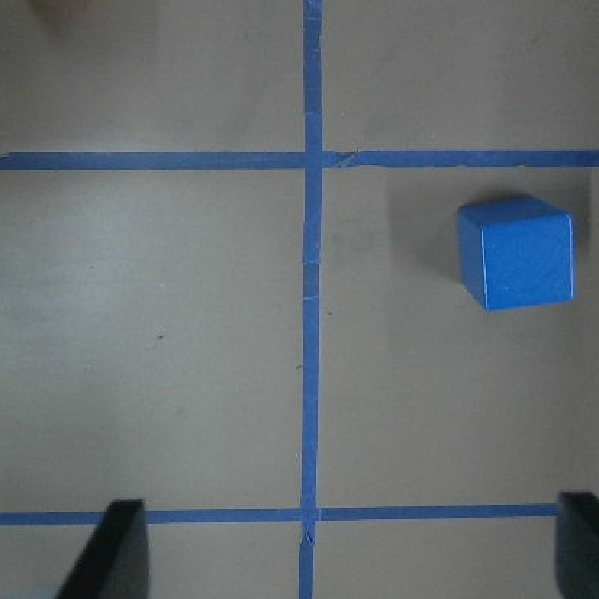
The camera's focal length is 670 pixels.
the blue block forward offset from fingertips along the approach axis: 0.203m
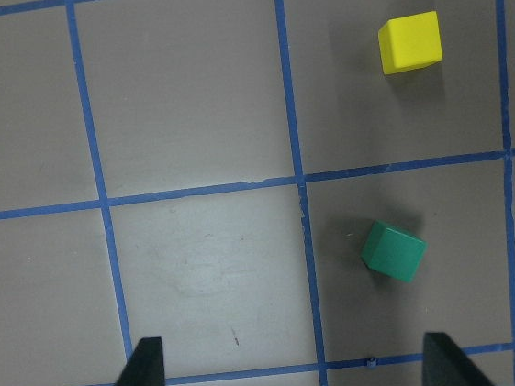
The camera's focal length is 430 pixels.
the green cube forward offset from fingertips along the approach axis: 0.300m
